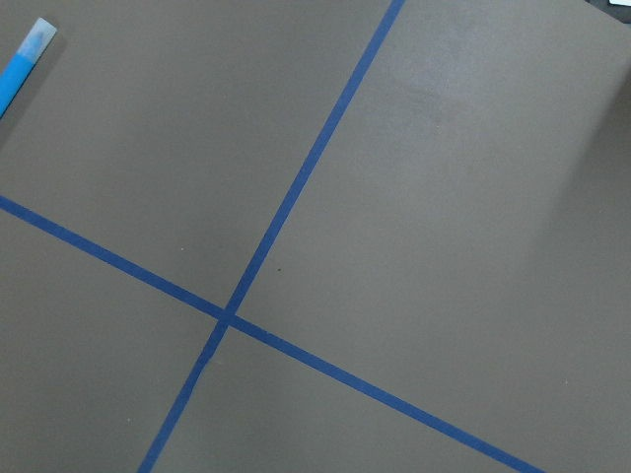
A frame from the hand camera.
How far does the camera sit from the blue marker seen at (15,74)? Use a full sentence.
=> The distance between the lens and the blue marker seen at (15,74) is 371 mm.
